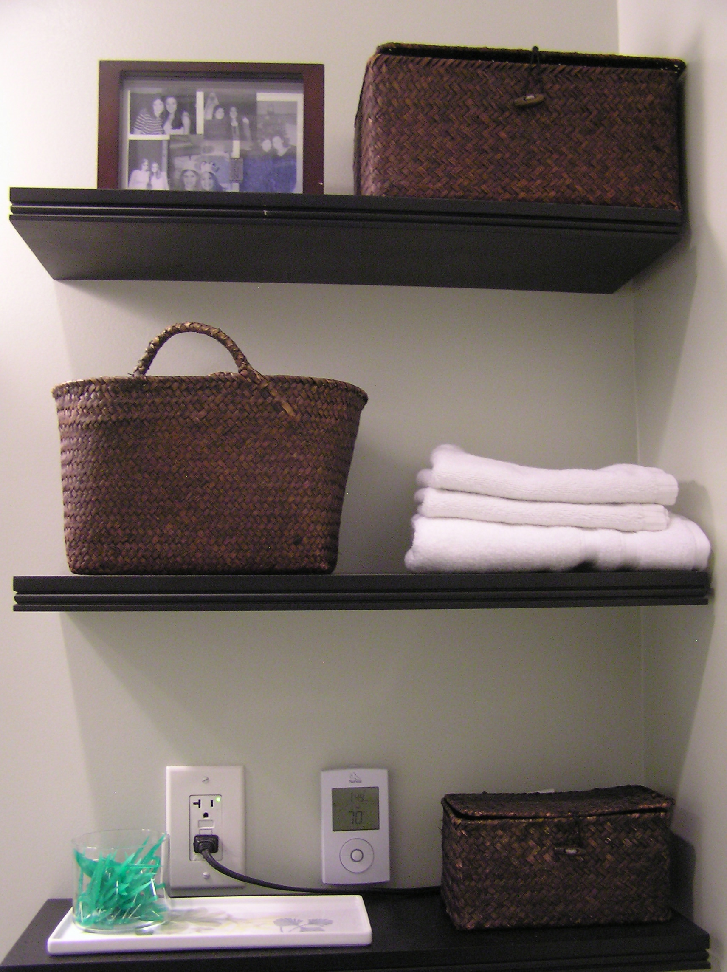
Prompt: Edge to edge, how wide is the wicker basket with handle at (205, 470) in inches? A rough figure will do. Leave out the unit.
Response: 9

Prompt: For this image, determine the depth of the white terry towel at (550, 546). Use inches. A rough figure will do. Leave out the unit.
Response: 43

Prompt: What's the depth of the white rectangular tray at (234, 926) in this frame in inches? A rough figure will do. Leave out the unit.
Response: 44

Prompt: length the large wicker storage basket at (520, 125) please
Use inches. A rough figure will do. Leave out the unit.
Response: 11

Prompt: The white terry towel at (550, 546): how long in inches? A rough figure will do. Leave out the unit.
Response: 10

